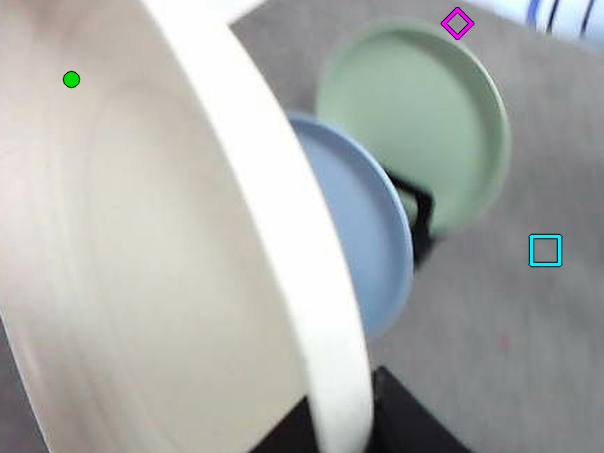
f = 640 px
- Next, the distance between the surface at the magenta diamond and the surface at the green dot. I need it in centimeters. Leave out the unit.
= 78.9
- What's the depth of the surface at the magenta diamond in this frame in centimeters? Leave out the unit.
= 87.5
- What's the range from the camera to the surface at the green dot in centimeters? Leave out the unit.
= 17.4
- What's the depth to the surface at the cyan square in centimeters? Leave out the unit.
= 62.1
